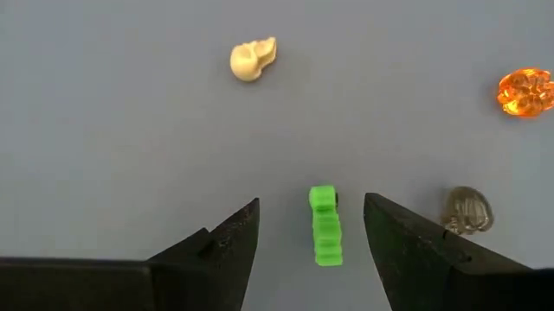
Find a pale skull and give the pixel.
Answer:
(251,59)

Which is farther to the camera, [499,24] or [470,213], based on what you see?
[499,24]

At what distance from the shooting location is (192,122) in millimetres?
134

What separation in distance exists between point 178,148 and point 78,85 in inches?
2.29

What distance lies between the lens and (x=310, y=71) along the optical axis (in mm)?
137

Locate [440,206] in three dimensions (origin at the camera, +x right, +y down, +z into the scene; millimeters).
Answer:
(77, 23, 133)

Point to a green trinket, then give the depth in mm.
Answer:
(325, 226), 116 mm

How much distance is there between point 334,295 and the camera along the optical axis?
13.0cm

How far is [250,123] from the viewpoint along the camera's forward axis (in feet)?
0.441

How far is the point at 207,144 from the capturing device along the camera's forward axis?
13.3cm

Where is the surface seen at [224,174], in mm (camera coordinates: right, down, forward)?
(-26, 7, 133)

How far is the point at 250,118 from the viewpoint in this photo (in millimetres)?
135

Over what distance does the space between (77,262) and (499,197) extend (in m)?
0.165

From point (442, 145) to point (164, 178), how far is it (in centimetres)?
13.5

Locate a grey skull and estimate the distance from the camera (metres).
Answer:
[467,210], 0.120 metres

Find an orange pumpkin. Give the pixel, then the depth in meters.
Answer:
(525, 91), 0.129 meters

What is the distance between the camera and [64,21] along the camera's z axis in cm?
13.7

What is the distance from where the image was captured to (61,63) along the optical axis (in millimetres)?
135

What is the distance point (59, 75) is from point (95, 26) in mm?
30
